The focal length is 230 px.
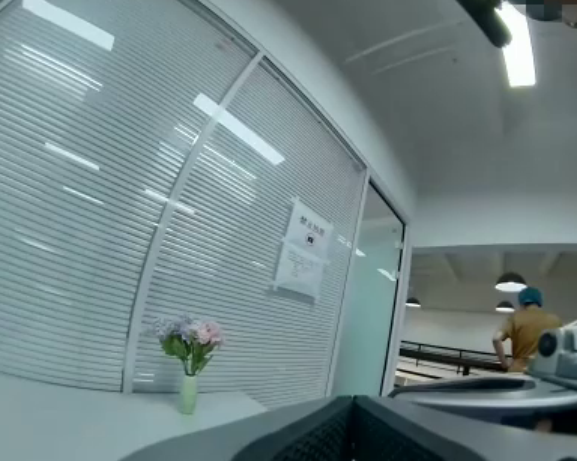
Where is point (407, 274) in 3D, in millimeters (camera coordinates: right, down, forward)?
(1233, 424, 2095)

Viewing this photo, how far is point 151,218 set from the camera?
79.4 centimetres

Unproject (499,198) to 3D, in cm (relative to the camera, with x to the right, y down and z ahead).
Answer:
(211.3, -45.8, 173.4)

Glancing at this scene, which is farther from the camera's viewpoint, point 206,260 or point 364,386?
point 364,386

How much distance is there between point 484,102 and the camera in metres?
1.690

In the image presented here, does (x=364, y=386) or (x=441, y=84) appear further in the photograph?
(x=441, y=84)

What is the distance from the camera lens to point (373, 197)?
74.66 inches

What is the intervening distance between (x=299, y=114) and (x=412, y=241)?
176.0 centimetres

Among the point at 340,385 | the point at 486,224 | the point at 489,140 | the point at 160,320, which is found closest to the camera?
the point at 160,320

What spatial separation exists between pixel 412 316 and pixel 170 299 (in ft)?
17.969

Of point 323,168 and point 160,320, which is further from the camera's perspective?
point 323,168

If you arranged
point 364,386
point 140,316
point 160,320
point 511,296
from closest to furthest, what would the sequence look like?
point 160,320
point 140,316
point 364,386
point 511,296

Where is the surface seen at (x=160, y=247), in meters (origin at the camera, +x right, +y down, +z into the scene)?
(-0.458, 0.043, 0.794)

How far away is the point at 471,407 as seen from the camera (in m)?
0.059

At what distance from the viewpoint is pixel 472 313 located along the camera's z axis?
3.752 meters

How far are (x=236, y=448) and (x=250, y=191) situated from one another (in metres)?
1.059

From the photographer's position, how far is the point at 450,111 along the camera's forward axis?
6.497ft

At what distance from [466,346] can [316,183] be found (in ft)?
16.777

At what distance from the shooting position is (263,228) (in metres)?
1.090

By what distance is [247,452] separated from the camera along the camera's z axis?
5.2 cm

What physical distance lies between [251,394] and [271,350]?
0.742 feet

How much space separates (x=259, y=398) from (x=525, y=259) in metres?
5.524

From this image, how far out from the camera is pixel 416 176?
248.9 centimetres
